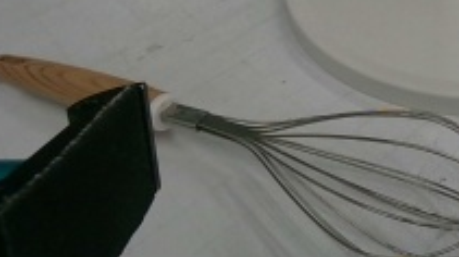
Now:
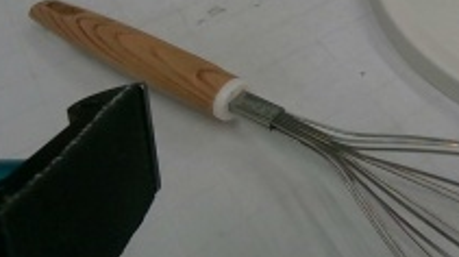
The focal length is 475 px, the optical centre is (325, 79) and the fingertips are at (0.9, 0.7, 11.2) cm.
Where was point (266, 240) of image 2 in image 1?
[199, 225]
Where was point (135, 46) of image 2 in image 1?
[78, 79]
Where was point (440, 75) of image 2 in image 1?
[348, 71]
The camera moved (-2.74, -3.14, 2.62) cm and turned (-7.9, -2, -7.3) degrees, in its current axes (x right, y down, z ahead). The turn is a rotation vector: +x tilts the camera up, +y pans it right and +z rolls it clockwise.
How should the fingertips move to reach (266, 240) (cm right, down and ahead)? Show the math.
Match in image 1: (199, 225)
Lens distortion: small
Without the rotation = (199, 225) rotated by (7.9, 2, 7.3) degrees = (207, 140)
Shift in y = 140 - 240 = -100 px
Pixels from centre = 140 - 79 = 61 px
Depth = (focal length * move down - pixels from centre * move ahead) / shift = (475 * (-3.14) - 61 * 2.62) / (-100) = (-1491.5 - 159.82) / (-100) = -1651.32 / (-100) = 16.5 cm
Right of the camera = (x - centre x) * depth / focal length = (266 - 325) * 16.5 / 475 = -2.0 cm
Down from the camera = (y - centre y) * depth / focal length = (240 - 79) * 16.5 / 475 = 5.6 cm
From the fingertips = (right, down, depth) - fingertips = (-2.0, 5.6, 16.5) - (0.9, 0.7, 11.2) = (-2.9, 4.9, 5.3) cm
Would the fingertips close on that exact spot? no
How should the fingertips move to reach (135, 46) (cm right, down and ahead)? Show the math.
Match in image 1: (78, 79)
Lens distortion: small
Without the rotation = (78, 79) rotated by (7.9, 2, 7.3) degrees = (102, -17)
Shift in y = -17 - 46 = -63 px
Pixels from centre = -17 - 79 = -96 px
Depth = (focal length * move down - pixels from centre * move ahead) / shift = (475 * (-3.14) - (-96) * 2.62) / (-63) = (-1491.5 - (-251.52)) / (-63) = -1239.98 / (-63) = 19.7 cm
Right of the camera = (x - centre x) * depth / focal length = (135 - 325) * 19.7 / 475 = -7.9 cm
Down from the camera = (y - centre y) * depth / focal length = (46 - 79) * 19.7 / 475 = -1.4 cm
From the fingertips = (right, down, depth) - fingertips = (-7.9, -1.4, 19.7) - (0.9, 0.7, 11.2) = (-8.8, -2.1, 8.5) cm
Would the fingertips close on that exact spot? no
